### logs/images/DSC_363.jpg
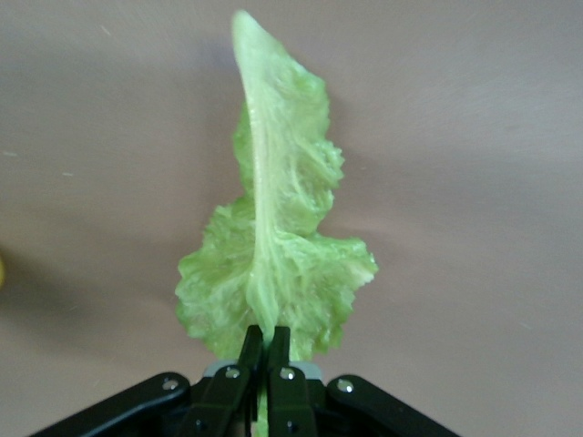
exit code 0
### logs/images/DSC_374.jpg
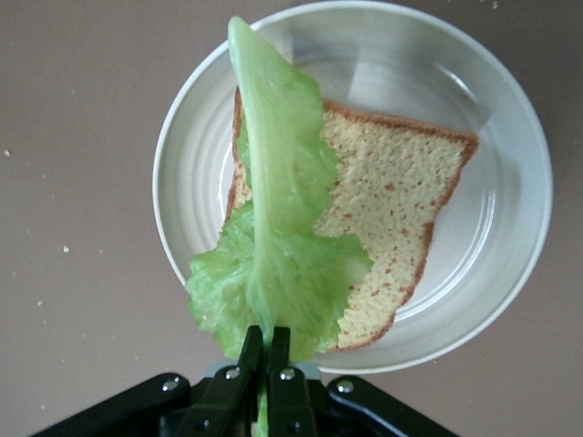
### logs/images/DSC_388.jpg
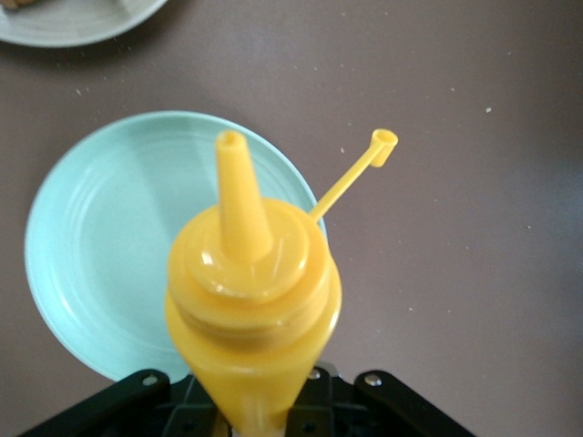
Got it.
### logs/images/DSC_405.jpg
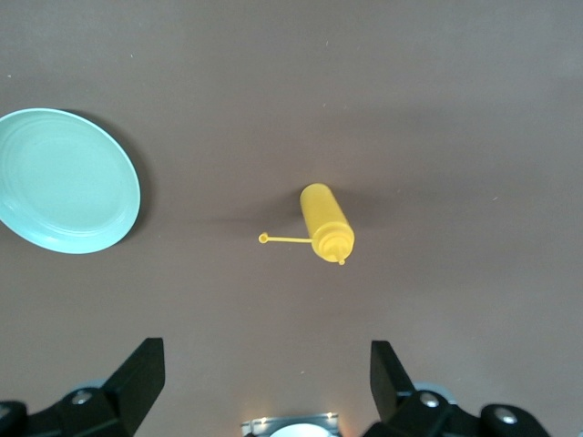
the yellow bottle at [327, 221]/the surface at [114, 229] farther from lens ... surface at [114, 229]
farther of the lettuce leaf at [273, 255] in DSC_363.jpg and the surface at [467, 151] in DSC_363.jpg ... surface at [467, 151] in DSC_363.jpg
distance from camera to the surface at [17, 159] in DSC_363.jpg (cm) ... 17.6
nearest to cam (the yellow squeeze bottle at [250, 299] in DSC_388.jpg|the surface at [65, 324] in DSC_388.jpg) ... yellow squeeze bottle at [250, 299] in DSC_388.jpg
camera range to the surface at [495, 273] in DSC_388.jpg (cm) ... 31.1
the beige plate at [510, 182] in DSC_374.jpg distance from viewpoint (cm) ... 16.7
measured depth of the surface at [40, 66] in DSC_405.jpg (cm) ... 42.0
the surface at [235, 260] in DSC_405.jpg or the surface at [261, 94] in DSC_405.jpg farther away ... surface at [235, 260] in DSC_405.jpg
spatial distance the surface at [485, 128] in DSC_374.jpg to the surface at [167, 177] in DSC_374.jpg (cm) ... 16.1
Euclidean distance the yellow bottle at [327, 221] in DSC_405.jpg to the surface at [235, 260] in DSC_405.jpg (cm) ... 21.7
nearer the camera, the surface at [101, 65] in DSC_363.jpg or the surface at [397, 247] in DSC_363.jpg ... surface at [101, 65] in DSC_363.jpg
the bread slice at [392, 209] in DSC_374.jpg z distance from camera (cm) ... 17.9
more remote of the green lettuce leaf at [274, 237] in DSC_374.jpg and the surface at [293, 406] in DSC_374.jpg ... green lettuce leaf at [274, 237] in DSC_374.jpg
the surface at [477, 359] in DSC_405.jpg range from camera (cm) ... 67.7
